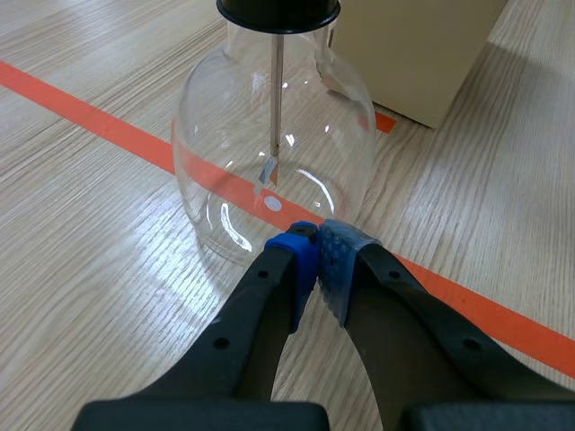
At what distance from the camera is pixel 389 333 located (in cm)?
8.6

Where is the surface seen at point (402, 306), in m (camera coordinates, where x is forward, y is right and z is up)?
(0.079, 0.025, -0.019)

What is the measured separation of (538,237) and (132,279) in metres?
0.229

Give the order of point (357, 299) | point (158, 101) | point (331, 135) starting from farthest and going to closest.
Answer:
point (158, 101) > point (331, 135) > point (357, 299)

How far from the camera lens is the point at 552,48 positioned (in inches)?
13.74

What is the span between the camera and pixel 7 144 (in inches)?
8.66

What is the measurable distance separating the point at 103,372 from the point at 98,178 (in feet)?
0.375

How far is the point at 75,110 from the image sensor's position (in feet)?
0.796

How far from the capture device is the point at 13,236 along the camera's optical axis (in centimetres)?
18.3

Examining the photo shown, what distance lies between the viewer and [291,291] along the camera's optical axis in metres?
0.105

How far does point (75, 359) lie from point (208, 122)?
0.117 m

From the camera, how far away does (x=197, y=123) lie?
0.130 m

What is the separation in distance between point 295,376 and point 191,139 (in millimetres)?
108

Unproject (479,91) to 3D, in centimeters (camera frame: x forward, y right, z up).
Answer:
(29.6, 16.0, 11.1)

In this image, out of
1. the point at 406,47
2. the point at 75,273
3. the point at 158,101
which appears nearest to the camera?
the point at 75,273

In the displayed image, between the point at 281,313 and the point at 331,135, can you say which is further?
the point at 331,135

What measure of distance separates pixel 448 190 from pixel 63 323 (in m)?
0.225

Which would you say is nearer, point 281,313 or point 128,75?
point 281,313

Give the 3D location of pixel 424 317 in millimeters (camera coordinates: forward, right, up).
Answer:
(74, 28, -20)

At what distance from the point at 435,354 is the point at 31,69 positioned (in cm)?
33.2

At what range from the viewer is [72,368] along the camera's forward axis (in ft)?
0.488

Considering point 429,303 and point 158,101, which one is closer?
point 429,303

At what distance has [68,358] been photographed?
0.495 feet
